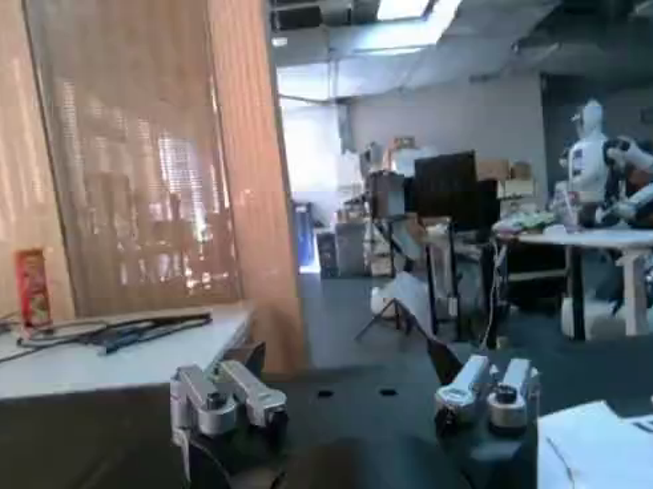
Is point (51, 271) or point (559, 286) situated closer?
point (51, 271)

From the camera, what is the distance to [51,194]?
1.273 metres

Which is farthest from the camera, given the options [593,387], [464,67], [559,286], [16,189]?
[464,67]

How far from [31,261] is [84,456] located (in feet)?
2.937

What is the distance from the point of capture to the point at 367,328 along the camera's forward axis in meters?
3.574

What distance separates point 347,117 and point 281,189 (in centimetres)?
639.7

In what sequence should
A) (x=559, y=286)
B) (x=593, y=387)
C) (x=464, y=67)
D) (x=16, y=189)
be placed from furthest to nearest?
(x=464, y=67)
(x=559, y=286)
(x=16, y=189)
(x=593, y=387)

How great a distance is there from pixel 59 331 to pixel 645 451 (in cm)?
114.2

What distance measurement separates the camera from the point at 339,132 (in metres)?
7.078

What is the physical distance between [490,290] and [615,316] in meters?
0.978

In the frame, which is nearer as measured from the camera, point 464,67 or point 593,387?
point 593,387

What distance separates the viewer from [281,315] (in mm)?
1127

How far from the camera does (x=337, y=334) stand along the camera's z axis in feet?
11.813

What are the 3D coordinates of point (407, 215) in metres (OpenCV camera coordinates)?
(0.599, -0.211, 3.242)

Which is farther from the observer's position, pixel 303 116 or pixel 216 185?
pixel 303 116

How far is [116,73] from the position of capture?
51.06 inches

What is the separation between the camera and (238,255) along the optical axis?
1330 millimetres

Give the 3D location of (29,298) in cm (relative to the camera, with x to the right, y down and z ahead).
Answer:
(-77.0, 14.0, 113.6)

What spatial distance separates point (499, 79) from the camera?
7130mm

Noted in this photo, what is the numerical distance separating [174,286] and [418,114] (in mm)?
6491

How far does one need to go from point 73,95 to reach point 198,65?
37.1cm

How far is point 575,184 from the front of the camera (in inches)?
107.48

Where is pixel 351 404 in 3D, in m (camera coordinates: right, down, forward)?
(0.028, 0.179, 0.489)
